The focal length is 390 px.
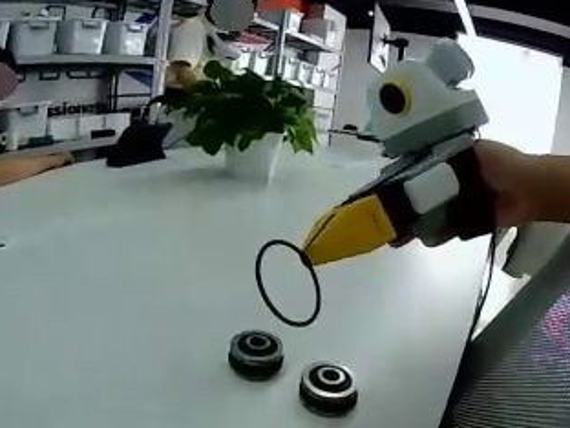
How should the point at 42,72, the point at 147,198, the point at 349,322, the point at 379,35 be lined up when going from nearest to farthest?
the point at 349,322 < the point at 147,198 < the point at 379,35 < the point at 42,72

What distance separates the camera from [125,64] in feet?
7.879

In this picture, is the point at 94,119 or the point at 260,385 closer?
the point at 260,385

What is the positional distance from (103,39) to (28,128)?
715mm

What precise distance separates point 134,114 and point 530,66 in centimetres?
515.0

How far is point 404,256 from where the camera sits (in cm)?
56.9

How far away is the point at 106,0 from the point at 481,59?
4879 mm

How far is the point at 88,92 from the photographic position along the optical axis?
2.690 m

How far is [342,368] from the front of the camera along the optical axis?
0.862ft

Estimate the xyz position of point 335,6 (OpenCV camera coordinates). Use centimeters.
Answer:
(66.2, -303.5, 500.0)

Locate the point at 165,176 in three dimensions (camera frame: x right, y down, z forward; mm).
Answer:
(-310, -105, 980)

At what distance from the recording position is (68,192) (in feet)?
2.543

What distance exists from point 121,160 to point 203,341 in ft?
3.060

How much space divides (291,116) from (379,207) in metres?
0.771

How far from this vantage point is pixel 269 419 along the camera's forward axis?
0.231 meters

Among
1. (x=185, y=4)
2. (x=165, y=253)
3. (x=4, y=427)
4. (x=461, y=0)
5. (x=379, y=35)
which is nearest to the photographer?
(x=4, y=427)

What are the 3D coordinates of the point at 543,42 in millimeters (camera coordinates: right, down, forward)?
(3564, -2679, 4275)

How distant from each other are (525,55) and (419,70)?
5.923 m

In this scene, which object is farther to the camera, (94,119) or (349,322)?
(94,119)

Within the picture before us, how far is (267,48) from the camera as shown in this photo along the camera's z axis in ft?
13.038

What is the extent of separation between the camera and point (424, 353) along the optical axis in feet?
1.060

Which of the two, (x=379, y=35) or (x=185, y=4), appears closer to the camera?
(x=379, y=35)

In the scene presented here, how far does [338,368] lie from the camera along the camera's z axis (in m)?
0.263
